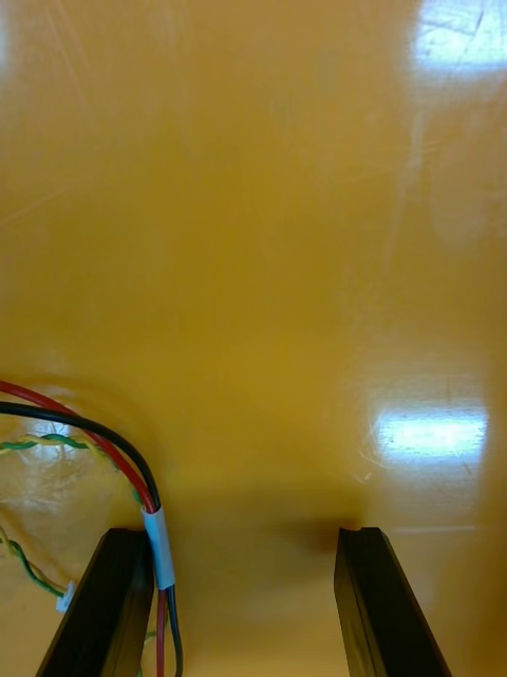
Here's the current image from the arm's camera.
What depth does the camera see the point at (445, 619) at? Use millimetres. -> Approximately 122 millimetres.
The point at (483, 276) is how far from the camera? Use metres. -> Approximately 0.078 metres.
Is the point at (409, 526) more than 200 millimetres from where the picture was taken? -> No.
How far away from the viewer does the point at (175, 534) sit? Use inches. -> Approximately 4.0 inches.
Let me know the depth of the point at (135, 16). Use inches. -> Approximately 2.3 inches.
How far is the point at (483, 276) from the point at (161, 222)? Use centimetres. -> Approximately 6.0 centimetres.
